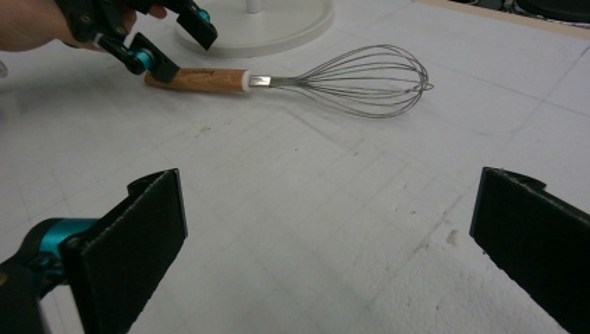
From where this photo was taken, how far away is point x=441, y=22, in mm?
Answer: Depth: 352mm.
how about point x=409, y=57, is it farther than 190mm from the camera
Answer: Yes.
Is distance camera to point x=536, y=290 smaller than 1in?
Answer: No.
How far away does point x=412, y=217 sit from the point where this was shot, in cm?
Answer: About 17.8cm.
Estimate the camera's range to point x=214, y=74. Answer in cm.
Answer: Somewhere near 27.8cm.
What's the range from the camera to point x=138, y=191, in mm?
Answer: I'd estimate 77mm.
